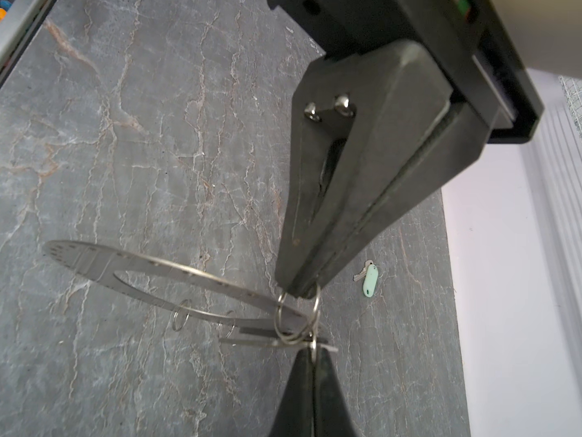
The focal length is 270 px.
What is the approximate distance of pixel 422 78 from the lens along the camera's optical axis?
71mm

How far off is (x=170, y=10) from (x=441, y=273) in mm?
610

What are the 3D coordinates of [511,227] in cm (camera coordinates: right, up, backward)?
(45.9, -1.8, -54.0)

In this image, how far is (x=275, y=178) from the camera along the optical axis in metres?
0.352

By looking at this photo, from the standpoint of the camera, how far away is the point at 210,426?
0.246 m

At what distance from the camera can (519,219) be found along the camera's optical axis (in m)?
0.534

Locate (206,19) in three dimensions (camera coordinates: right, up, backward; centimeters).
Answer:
(-10.4, 23.2, -34.3)

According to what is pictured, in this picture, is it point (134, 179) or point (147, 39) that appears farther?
point (147, 39)

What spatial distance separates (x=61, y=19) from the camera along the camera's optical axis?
0.818 ft

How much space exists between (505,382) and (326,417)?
0.612 metres

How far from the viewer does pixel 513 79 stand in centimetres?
8.6

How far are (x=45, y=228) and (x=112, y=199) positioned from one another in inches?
1.82

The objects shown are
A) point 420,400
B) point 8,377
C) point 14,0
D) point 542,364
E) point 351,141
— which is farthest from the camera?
point 542,364

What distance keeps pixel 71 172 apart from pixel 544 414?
0.715 meters

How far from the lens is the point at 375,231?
0.093 meters

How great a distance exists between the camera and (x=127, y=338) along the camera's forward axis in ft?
0.743

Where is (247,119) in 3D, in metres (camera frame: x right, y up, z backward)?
(-0.053, 0.116, -0.347)

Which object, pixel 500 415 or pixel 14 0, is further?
pixel 500 415

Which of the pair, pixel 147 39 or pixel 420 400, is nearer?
pixel 147 39

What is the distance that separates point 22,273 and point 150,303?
83mm

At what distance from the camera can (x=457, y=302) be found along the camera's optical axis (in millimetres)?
577

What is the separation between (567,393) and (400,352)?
28.8cm

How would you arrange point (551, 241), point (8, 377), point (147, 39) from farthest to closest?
1. point (551, 241)
2. point (147, 39)
3. point (8, 377)
